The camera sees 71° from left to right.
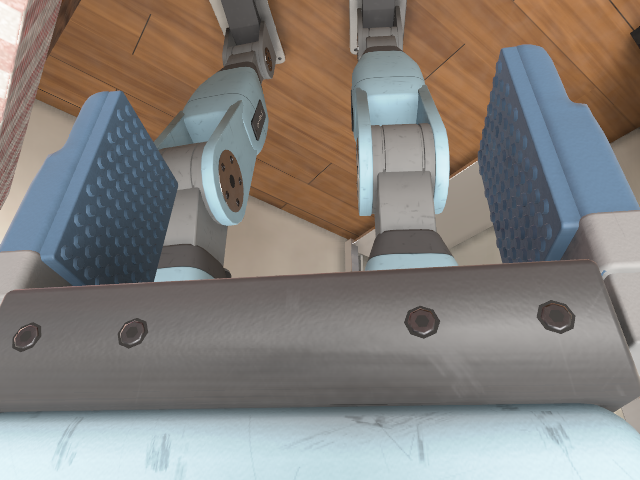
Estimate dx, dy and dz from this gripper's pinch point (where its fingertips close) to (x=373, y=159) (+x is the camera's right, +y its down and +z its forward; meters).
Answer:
(0.071, -0.072, 0.458)

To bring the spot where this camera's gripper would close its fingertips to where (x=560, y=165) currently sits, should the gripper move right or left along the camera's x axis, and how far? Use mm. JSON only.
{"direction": "right", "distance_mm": 47}

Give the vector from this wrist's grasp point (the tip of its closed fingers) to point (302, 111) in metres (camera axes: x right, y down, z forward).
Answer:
(-0.047, -0.328, 1.137)

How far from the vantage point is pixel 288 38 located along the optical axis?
1.082 m

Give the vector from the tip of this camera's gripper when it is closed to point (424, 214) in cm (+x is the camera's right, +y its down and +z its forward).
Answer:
(13.1, 0.0, 43.2)

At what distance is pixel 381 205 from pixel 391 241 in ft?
0.185

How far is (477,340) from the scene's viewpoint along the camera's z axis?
6.1 cm

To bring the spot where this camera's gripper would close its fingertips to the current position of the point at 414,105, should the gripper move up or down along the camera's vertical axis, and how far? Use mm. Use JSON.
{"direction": "up", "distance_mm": 181}

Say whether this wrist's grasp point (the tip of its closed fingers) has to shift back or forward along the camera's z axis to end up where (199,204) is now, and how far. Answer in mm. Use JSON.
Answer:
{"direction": "forward", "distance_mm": 483}

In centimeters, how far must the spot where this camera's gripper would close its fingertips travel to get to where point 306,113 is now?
118.8

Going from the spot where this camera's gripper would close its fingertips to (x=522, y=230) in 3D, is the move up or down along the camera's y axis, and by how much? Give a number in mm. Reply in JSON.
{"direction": "down", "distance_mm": 30}

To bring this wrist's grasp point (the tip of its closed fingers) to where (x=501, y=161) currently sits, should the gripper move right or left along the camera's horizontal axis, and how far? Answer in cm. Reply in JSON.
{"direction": "right", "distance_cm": 4.6}

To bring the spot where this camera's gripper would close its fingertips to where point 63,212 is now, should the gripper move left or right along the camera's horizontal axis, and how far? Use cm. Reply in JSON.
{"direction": "left", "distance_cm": 5.2}

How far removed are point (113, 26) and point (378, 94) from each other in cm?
73.1

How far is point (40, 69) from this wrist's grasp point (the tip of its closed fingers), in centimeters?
36.4

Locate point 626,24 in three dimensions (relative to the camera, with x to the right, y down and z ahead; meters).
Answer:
(0.705, -0.495, 1.038)

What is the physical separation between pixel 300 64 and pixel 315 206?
580 mm

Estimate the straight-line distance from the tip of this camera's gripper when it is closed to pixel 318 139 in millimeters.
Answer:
1253

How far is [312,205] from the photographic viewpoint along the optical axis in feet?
5.302

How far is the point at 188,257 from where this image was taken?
1.853 ft
